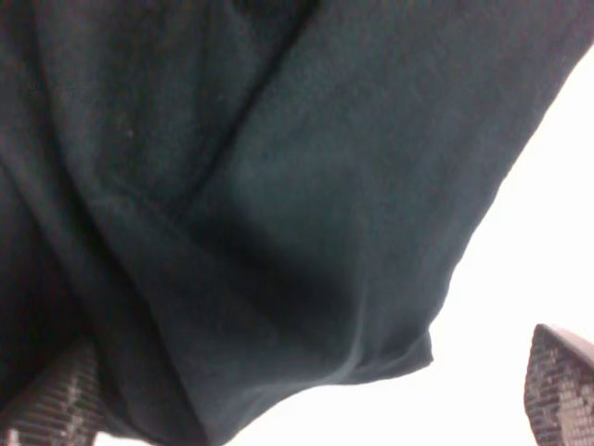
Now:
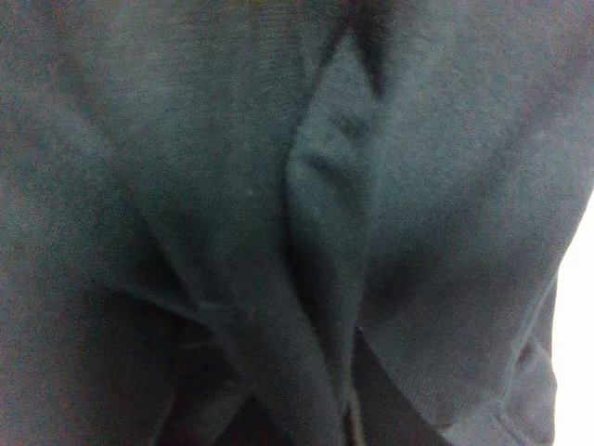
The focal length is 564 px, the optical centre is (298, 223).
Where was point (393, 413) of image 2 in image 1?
on the gripper
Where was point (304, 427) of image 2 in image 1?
on the gripper
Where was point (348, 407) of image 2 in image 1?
on the gripper
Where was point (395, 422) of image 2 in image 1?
on the gripper
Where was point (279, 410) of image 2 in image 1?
on the gripper
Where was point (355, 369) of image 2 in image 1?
on the gripper
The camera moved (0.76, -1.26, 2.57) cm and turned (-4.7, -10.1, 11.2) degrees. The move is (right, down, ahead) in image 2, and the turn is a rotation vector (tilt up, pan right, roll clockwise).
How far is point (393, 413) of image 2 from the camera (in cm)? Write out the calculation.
Same point in image 1: it moves with the camera, so can't triangulate
Estimated depth ≈ 8.6 cm
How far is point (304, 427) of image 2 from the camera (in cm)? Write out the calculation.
Same point in image 1: it moves with the camera, so can't triangulate
Estimated depth ≈ 8.2 cm
